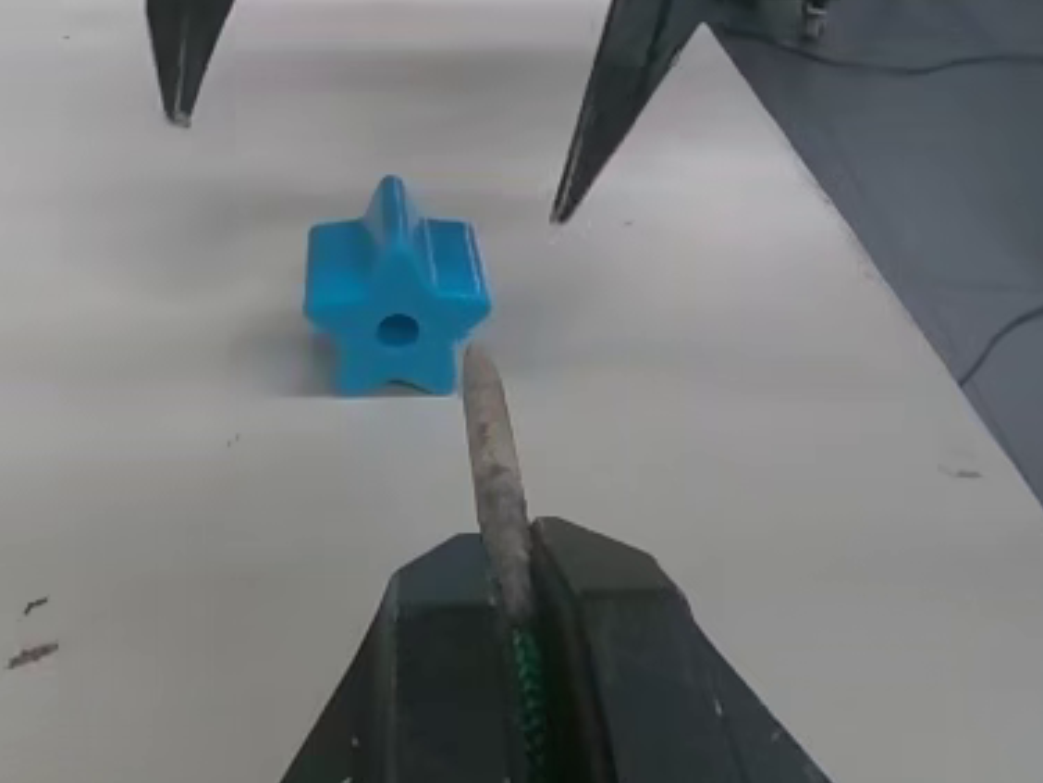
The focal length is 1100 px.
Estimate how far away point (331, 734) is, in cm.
7.2
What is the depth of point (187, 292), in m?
0.233
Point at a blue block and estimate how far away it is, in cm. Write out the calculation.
Pixel: (389, 304)
Endpoints: (396, 179), (396, 387)
Apparent size = 387 - 179 = 208 px
Physical size ≈ 3.9 cm
Distance from the camera = focal length * physical size / apparent size = 1100 * 3.9 / 208 = 20.6 cm
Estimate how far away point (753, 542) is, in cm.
18.0
